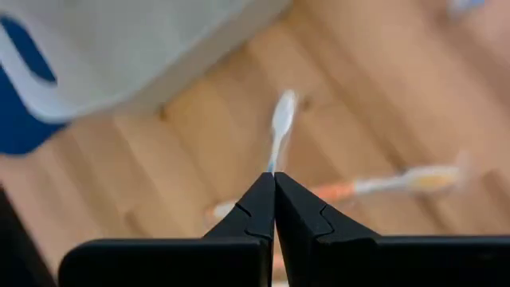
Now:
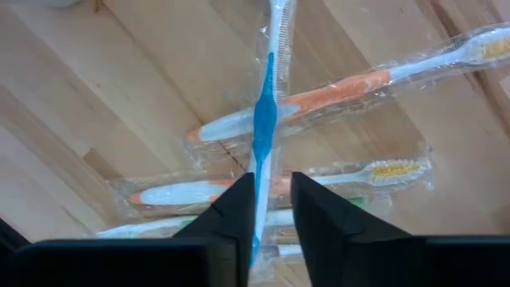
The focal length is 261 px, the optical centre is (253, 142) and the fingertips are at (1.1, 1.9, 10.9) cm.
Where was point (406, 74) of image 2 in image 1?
[366, 189]
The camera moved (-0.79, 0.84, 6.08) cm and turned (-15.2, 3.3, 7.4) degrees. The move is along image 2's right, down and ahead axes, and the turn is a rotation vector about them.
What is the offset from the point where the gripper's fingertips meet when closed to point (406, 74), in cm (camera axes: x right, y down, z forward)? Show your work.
Same point in image 1: (366, 189)
Lens distortion: small
Without the rotation = (366, 189) rotated by (15.2, -3.3, -7.4) degrees = (349, 106)
Shift in x = 349 - 406 = -57 px
Pixels from centre = 349 - 253 = 96 px
Depth = (focal length * move right - pixels from centre * move ahead) / shift = (261 * (-0.79) - 96 * 6.08) / (-57) = (-206.19 - 583.68) / (-57) = -789.87 / (-57) = 13.9 cm
Right of the camera = (x - centre x) * depth / focal length = (406 - 253) * 13.9 / 261 = 8.1 cm
Down from the camera = (y - centre y) * depth / focal length = (74 - 142) * 13.9 / 261 = -3.6 cm
From the fingertips = (right, down, depth) - fingertips = (8.1, -3.6, 13.9) - (1.1, 1.9, 10.9) = (7.0, -5.5, 3.0) cm
If I closed now, would that point be between the fingertips? no
